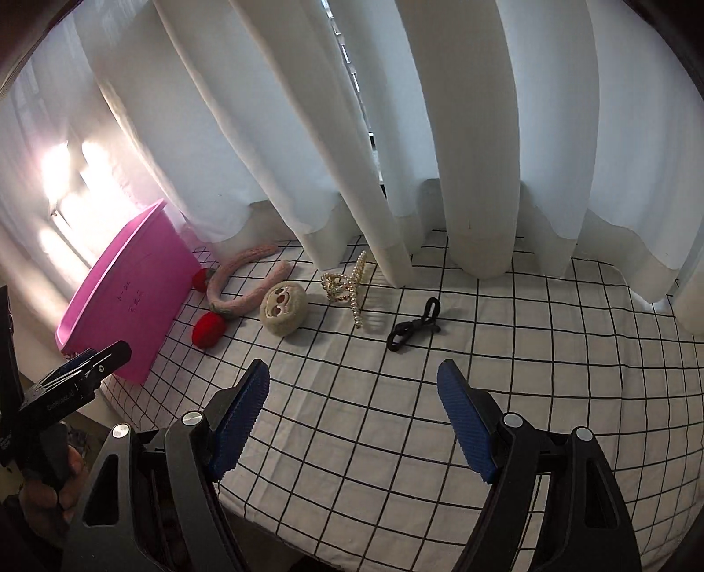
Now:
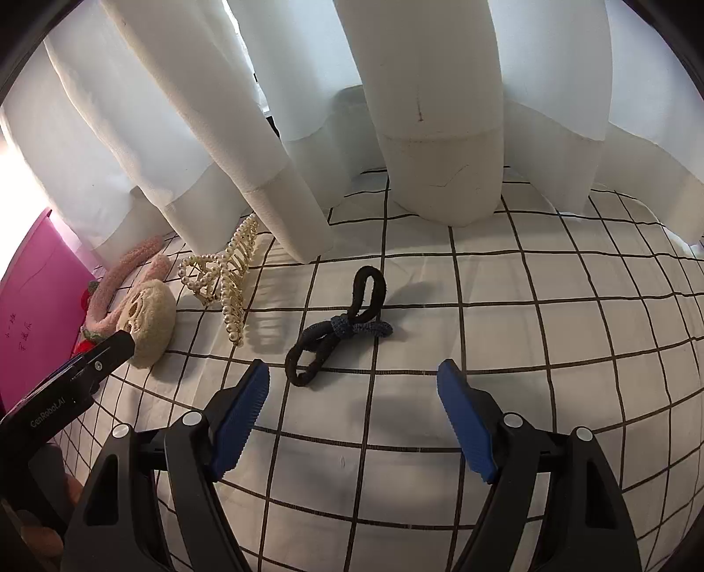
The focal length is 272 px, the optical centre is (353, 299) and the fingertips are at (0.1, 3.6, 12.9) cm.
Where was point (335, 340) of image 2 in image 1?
[413, 331]
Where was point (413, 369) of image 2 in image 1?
[448, 349]
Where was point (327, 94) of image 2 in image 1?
[418, 182]
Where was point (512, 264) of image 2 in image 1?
[507, 304]
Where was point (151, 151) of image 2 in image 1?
[298, 196]
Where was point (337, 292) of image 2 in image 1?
[414, 307]
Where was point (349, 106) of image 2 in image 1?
[429, 190]
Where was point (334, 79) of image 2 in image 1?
[422, 172]
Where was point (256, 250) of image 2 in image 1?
[364, 273]
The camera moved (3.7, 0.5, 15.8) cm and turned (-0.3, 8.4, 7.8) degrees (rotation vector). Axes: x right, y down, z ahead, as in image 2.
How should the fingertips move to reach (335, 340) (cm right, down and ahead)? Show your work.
Same point in image 1: (413, 331)
Lens distortion: too large to triangulate
Depth ≈ 14.3 cm
Right of the camera = (x − centre x) × depth ÷ focal length = (335 − 353) × 14.3 ÷ 272 = -0.9 cm
Down from the camera = (y − centre y) × depth ÷ focal length = (340 − 299) × 14.3 ÷ 272 = 2.2 cm
Offset = (right, down, depth) − fingertips = (-0.9, 2.2, 14.3) − (0.1, 3.6, 12.9) = (-1.0, -1.4, 1.4) cm
Between the fingers? no
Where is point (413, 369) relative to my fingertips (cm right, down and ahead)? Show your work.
Same point in image 1: (448, 349)
Lens distortion: small
Without the rotation = (448, 349) rotated by (0.3, -8.4, -7.8) degrees = (411, 335)
Parallax in y = 335 − 369 = -34 px
Pixels from centre = 335 − 299 = 36 px
Depth = (focal length × move down − pixels from centre × move ahead) ÷ parallax = (272 × 0.5 − 36 × 15.8) ÷ (-34) = (136 − 568.8) ÷ (-34) = -432.8 ÷ (-34) = 12.7 cm
Right of the camera ≈ 2.9 cm
Down from the camera ≈ 3.4 cm
Offset = (right, down, depth) − fingertips = (2.9, 3.4, 12.7) − (0.1, 3.6, 12.9) = (2.8, -0.2, -0.2) cm
Between the fingers? maybe
